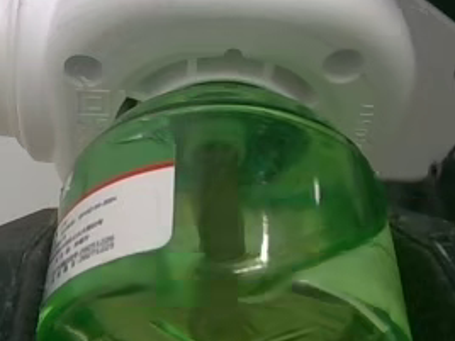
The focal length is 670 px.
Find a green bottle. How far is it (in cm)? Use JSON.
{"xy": [226, 306], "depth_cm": 6.6}
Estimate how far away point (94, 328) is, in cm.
7.0
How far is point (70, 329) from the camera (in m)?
0.070
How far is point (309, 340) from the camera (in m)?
0.069
